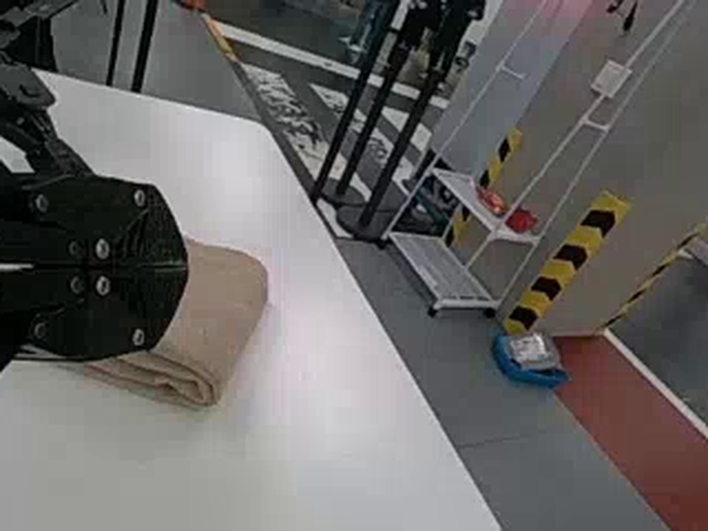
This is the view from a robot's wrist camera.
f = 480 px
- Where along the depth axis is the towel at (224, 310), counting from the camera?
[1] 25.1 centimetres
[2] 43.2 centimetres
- [2]
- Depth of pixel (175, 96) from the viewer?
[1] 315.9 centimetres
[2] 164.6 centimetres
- [1]
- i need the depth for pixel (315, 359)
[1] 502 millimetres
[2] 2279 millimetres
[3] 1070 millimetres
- [1]
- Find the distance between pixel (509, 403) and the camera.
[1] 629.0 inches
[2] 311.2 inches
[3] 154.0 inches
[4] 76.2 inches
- [4]
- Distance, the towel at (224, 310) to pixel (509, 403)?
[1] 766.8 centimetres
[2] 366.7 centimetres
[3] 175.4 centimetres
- [3]
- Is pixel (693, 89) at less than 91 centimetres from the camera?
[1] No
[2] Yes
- [1]
